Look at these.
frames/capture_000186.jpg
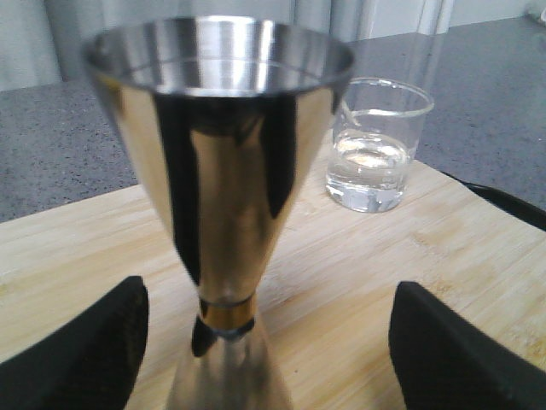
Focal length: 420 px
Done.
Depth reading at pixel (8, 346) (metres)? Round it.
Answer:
around 0.15 m
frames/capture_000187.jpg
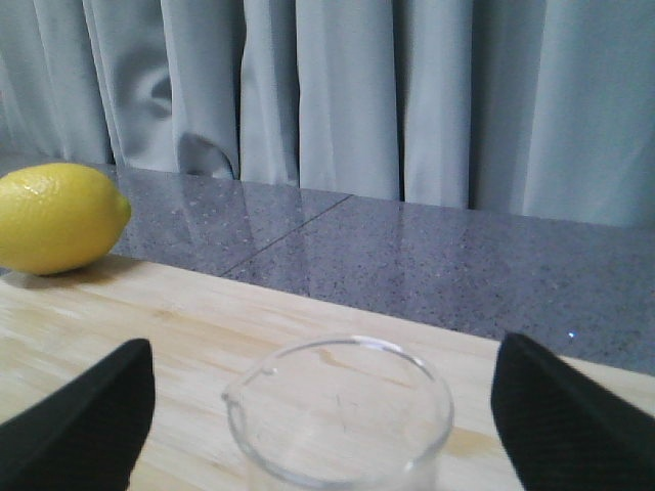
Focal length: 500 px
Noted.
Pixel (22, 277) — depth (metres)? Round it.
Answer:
around 0.31 m
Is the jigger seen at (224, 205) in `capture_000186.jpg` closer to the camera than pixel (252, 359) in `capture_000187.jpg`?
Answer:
yes
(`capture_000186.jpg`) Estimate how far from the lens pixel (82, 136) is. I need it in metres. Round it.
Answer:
around 0.33 m
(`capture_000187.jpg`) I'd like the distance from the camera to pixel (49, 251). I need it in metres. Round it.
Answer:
around 0.29 m
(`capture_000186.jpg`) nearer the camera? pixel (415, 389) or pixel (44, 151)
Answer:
pixel (415, 389)
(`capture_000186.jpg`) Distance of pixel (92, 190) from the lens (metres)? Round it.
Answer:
around 0.27 m
